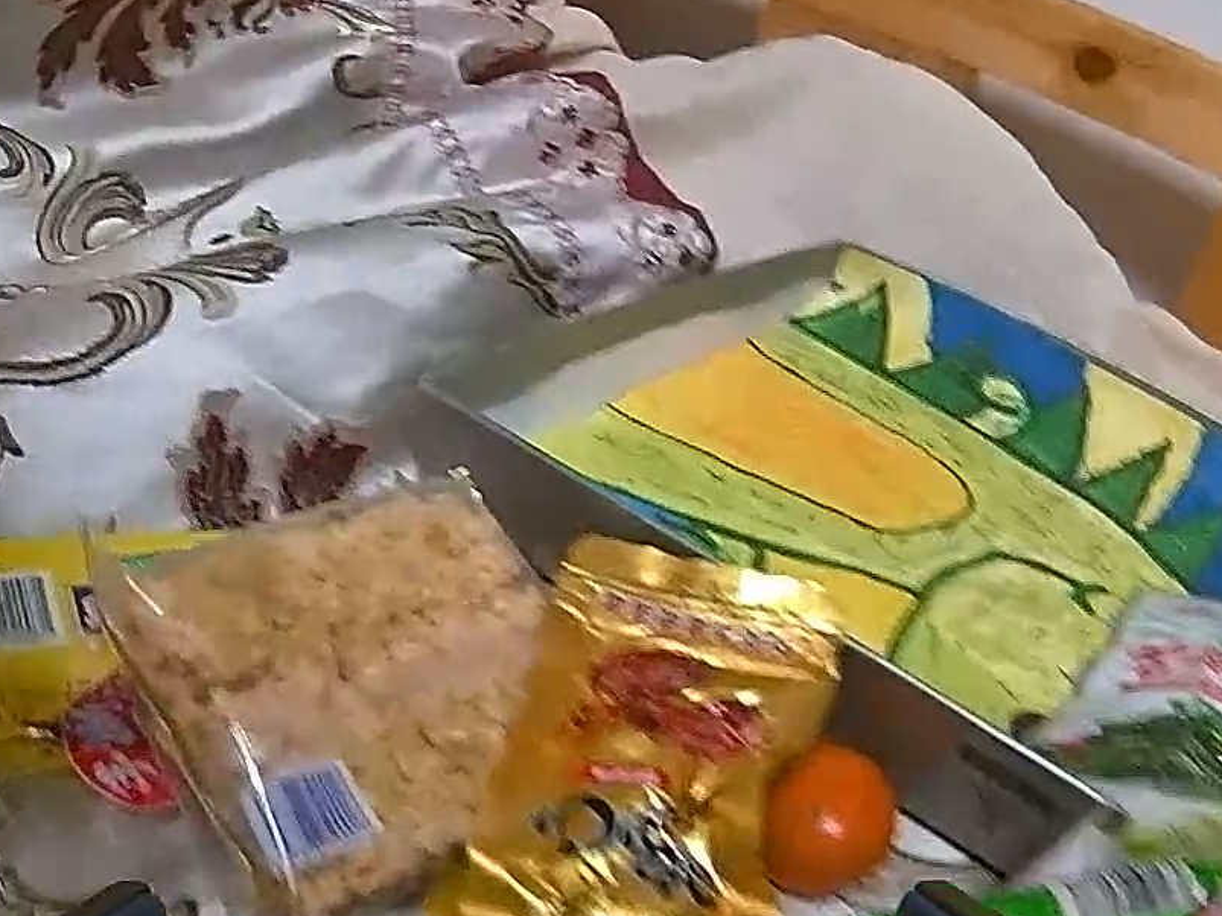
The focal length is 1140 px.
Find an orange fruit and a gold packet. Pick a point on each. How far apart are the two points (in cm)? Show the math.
Orange fruit: at (833, 819), depth: about 22.8 cm
Gold packet: at (658, 758), depth: about 21.7 cm
Difference in the image plane: about 4.1 cm
Depth difference = 22.8 - 21.7 = 1.1 cm
Distance = sqrt(difference in the image plane^2 + depth difference^2) = sqrt(4.1^2 + 1.1^2) = 4.2 cm
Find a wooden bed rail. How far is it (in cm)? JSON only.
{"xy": [1129, 73], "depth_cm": 44.5}
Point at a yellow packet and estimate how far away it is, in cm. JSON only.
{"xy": [3, 636], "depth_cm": 20.8}
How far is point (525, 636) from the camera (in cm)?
23.8
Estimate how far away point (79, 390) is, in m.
0.254
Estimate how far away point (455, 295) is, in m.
0.338
